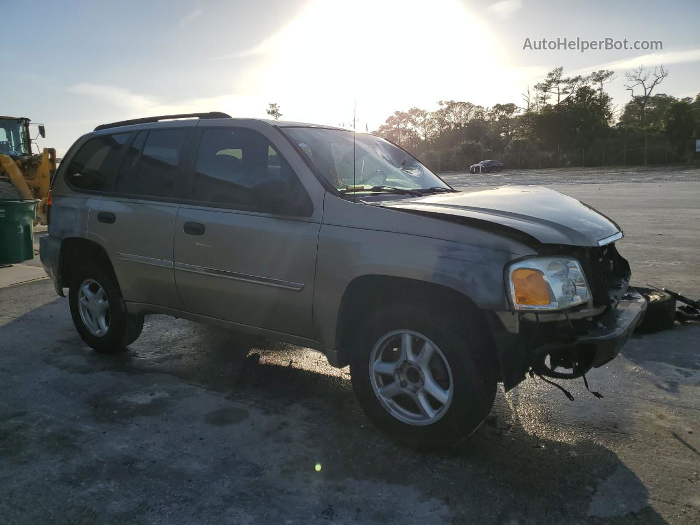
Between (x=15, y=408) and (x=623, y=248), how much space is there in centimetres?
852

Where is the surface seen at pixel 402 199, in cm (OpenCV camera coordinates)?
(34, -40, 365)

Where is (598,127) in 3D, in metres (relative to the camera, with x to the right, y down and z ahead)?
(26.98, -14.67, 62.28)

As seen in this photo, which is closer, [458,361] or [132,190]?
[458,361]

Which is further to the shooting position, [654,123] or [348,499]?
[654,123]

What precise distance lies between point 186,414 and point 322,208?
163 centimetres

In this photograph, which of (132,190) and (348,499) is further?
(132,190)

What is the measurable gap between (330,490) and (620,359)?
9.32 ft

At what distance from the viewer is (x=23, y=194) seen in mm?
13422

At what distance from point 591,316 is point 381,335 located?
111 cm

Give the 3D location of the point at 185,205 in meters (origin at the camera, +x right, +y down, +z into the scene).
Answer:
(-1.19, -0.41, 4.12)

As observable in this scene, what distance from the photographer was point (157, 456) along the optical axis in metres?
3.20

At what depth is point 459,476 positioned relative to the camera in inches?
116

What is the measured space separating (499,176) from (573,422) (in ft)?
149

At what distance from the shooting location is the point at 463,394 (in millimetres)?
2947

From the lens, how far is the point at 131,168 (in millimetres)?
4586

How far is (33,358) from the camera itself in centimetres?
486

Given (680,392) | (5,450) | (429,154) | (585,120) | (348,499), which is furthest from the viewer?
(429,154)

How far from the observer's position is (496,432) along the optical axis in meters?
3.44

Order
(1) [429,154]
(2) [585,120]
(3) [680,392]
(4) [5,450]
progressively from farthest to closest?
(1) [429,154]
(2) [585,120]
(3) [680,392]
(4) [5,450]

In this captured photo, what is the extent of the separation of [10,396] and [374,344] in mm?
2720

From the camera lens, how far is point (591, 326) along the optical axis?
2941 mm

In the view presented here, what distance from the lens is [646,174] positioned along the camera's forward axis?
121 feet
